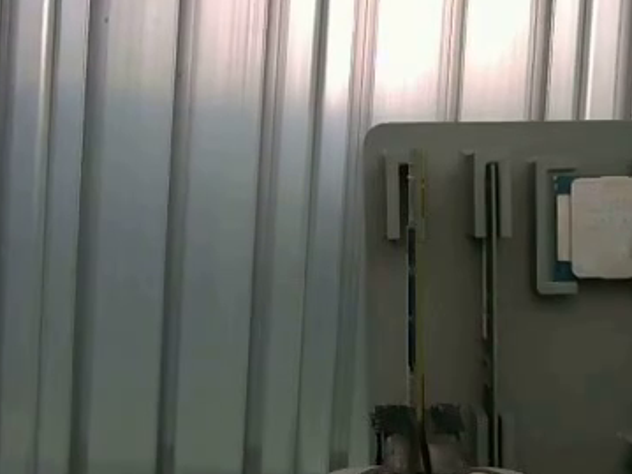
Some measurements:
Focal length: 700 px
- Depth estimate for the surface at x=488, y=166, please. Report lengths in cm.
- 27.7 centimetres.
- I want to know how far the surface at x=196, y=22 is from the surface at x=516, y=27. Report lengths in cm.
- 14.6 centimetres.
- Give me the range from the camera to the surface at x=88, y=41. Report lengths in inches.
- 12.7 inches.
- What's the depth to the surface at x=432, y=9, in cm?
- 30.8 centimetres.
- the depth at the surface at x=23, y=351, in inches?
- 13.0 inches.
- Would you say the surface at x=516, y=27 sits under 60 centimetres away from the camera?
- Yep.
